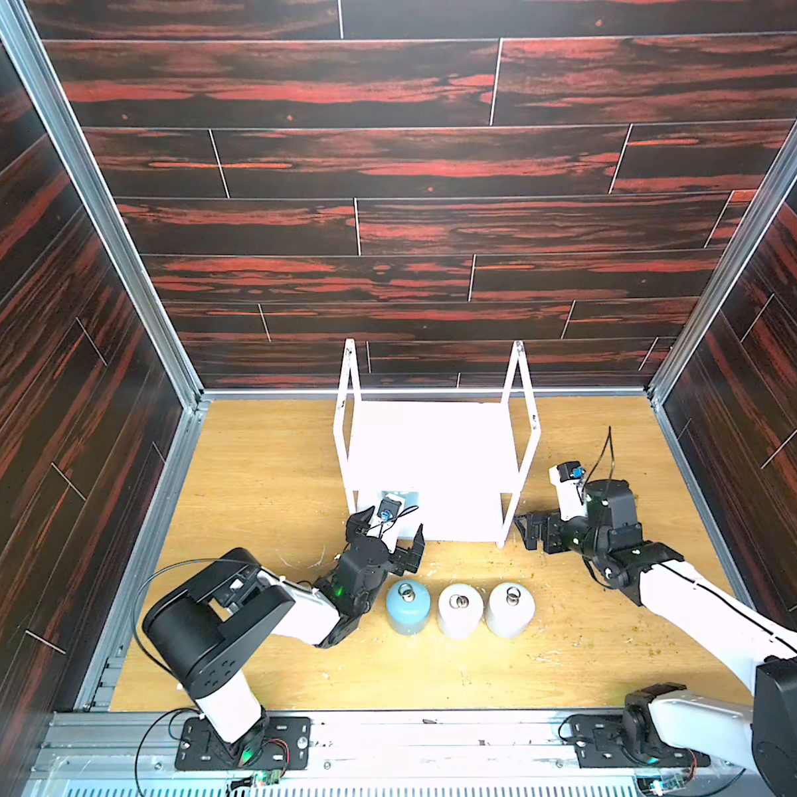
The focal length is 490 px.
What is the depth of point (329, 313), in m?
1.070
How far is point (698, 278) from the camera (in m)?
1.003
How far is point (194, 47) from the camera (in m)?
0.703
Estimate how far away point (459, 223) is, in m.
0.903
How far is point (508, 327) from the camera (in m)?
1.098
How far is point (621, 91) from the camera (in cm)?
74.5
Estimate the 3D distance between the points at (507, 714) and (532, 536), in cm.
28.7
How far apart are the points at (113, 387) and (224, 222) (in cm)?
37.9
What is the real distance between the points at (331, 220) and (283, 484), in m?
0.553
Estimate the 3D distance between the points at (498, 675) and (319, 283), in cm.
81.6
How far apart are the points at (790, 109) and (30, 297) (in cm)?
122.0
